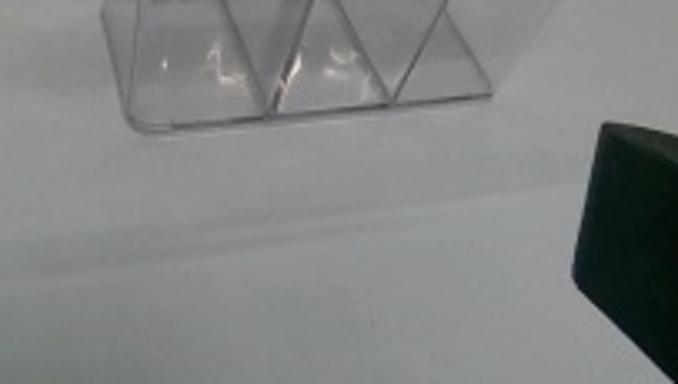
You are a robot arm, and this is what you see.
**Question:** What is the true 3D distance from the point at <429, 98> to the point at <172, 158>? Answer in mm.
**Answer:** 91 mm.

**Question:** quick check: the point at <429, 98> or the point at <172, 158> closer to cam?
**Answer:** The point at <172, 158>.

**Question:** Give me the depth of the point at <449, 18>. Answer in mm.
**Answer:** 217 mm.

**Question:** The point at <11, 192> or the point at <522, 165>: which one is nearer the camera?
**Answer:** The point at <11, 192>.

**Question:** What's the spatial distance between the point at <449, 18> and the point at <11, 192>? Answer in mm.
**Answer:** 134 mm.

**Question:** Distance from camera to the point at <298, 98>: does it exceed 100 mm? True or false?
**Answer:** True.

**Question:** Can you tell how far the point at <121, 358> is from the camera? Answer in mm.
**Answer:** 168 mm.

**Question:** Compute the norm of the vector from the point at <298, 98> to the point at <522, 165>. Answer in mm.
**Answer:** 75 mm.

